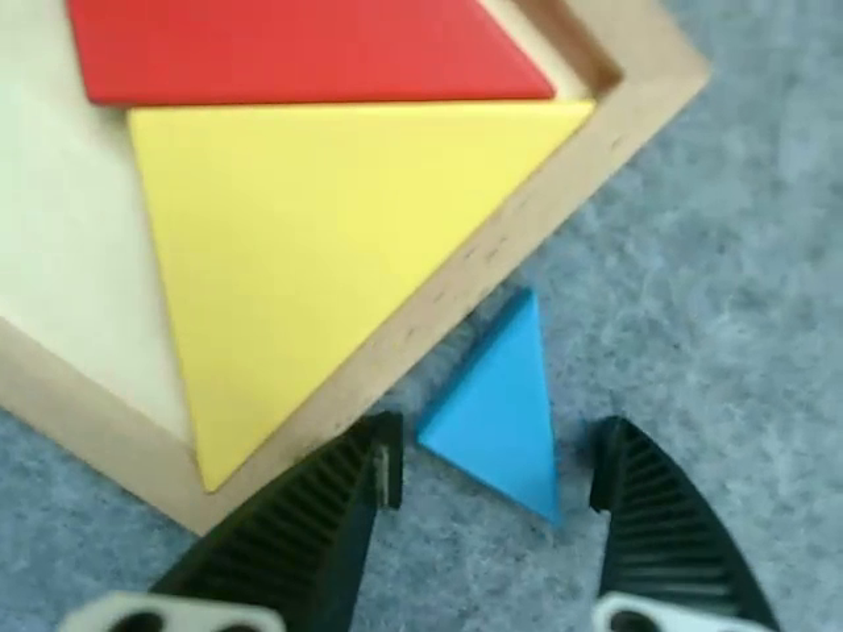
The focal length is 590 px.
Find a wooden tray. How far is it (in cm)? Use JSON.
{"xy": [631, 104], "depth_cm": 8.5}
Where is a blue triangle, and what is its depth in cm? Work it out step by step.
Location: (501, 402)
Edge pixels: (420, 423), (549, 407)
Size in the image = sqrt((549 - 420)^2 + (423 - 407)^2) = 130 px
Real size: about 2.3 cm
Depth = focal length * real size / size in the image = 590 * 2.3 / 130 = 10.4 cm
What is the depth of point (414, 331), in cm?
9.8
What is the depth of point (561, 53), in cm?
8.7
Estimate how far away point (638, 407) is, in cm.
11.3
